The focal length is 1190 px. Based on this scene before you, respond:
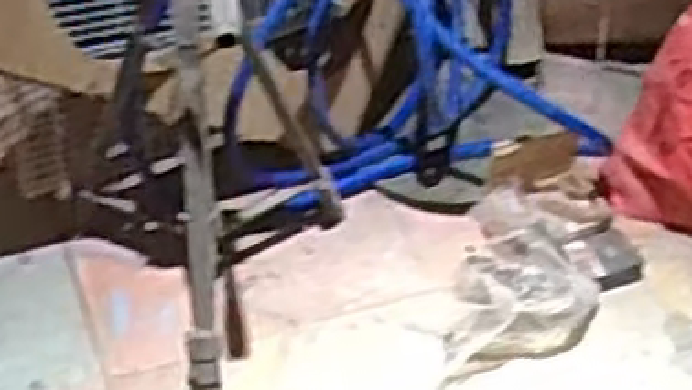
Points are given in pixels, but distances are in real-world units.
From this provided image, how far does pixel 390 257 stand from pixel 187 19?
46.6 cm

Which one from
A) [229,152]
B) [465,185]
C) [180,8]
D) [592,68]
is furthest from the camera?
[592,68]

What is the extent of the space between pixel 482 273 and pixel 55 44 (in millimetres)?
504

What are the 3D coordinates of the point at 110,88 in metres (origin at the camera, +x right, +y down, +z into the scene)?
(-0.244, -0.110, 1.250)

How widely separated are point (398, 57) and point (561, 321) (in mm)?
423

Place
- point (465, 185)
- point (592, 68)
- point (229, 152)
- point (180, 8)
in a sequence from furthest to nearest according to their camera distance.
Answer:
point (592, 68) > point (465, 185) > point (229, 152) > point (180, 8)

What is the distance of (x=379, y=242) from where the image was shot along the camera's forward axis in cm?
145.9

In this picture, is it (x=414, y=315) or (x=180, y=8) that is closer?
(x=180, y=8)

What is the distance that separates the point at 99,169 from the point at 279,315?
272mm

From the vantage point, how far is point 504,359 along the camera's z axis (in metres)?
1.29

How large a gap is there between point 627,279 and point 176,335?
1.733 feet

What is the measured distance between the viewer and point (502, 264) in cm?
128.7

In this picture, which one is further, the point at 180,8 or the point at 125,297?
the point at 125,297

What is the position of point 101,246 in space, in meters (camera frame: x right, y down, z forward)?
(-0.288, 0.061, 1.419)

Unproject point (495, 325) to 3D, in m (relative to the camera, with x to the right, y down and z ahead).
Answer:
(0.161, 0.140, 1.270)

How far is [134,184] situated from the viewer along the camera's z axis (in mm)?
1395

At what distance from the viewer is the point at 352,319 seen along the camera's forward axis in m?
1.36

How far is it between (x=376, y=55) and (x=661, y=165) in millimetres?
379

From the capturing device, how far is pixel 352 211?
1499mm

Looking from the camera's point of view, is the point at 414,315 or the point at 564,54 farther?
the point at 564,54

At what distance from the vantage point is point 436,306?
136.6cm

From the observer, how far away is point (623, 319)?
1.37 metres

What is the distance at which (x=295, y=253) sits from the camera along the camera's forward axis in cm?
141.2
